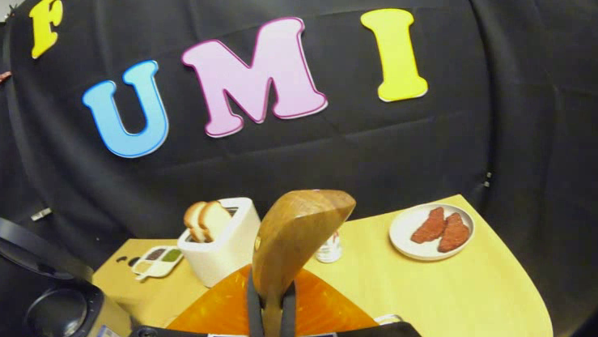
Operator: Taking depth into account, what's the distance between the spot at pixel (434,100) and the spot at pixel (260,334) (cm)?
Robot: 79.7 centimeters
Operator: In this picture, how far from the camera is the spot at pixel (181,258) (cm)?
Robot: 67.4 centimeters
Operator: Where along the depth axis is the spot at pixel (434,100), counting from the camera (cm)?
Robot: 68.5 centimeters
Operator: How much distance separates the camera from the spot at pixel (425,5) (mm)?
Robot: 568 millimeters
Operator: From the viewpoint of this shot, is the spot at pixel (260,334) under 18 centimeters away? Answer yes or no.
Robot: yes
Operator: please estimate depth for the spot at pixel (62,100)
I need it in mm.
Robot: 631 millimeters
